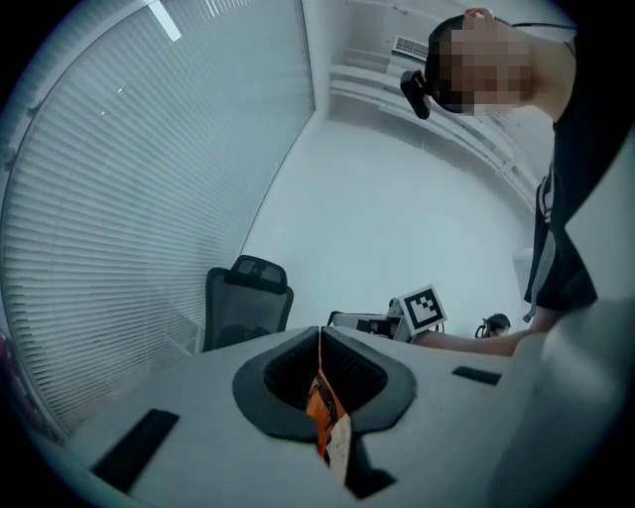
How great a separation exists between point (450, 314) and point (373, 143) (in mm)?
1817

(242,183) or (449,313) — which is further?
(449,313)

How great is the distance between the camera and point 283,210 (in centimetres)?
118.0

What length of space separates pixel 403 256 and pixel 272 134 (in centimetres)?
129.3

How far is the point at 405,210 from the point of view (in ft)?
3.847

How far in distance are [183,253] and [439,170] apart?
7.286 feet

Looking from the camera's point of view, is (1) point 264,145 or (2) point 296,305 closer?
(1) point 264,145

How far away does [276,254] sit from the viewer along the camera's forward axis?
3.682ft

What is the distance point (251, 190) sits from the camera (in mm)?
851

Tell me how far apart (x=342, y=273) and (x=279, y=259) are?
49.1 centimetres

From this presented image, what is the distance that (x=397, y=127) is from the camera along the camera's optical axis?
4.360 ft

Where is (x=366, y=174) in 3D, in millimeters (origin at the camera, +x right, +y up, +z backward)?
(440, 722, -1234)

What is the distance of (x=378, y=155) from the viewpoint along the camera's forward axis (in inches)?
49.86

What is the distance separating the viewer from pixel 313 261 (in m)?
1.117

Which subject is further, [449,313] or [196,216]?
[449,313]

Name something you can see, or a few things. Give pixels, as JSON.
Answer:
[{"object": "white tag", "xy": [339, 448]}]

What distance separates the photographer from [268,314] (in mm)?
832

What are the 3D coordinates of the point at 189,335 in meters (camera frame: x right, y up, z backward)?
(-0.763, -0.489, -0.654)
